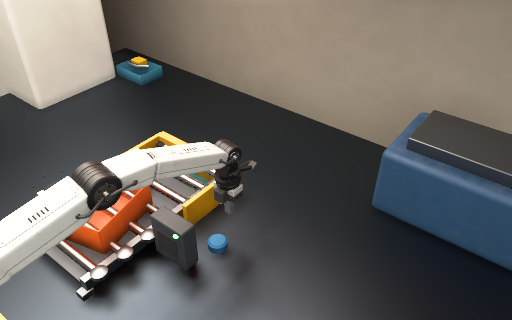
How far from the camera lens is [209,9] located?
227.9cm

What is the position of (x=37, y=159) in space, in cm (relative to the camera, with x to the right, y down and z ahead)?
(-77.6, -0.2, 156.7)

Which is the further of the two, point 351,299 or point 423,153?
point 423,153

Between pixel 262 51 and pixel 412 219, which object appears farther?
pixel 262 51

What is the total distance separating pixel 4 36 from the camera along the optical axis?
1.712 meters

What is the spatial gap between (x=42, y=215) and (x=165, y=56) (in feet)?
6.722

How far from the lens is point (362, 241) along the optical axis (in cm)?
126.4

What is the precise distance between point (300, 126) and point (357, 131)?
43.6 centimetres

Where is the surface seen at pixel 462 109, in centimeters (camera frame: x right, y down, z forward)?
(79.9, -19.5, 170.8)

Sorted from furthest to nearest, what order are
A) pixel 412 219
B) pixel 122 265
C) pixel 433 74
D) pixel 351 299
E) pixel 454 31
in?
pixel 433 74, pixel 454 31, pixel 412 219, pixel 122 265, pixel 351 299

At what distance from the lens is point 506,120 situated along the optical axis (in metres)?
1.626

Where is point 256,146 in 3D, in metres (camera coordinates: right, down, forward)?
(0.002, -0.050, 1.639)

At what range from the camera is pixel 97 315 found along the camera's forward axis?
106.8cm

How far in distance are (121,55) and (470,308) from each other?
193.8 centimetres

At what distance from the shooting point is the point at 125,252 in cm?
113.6

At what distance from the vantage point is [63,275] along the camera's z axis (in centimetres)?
116.3

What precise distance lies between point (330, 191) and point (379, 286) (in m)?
0.380

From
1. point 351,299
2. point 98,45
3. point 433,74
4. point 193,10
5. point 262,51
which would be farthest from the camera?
point 193,10

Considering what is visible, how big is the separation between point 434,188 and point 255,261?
1.716ft

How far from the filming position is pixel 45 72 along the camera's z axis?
1.799m

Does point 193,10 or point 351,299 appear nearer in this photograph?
point 351,299

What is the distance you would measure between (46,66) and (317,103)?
120.2cm

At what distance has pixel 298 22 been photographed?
198.2 centimetres
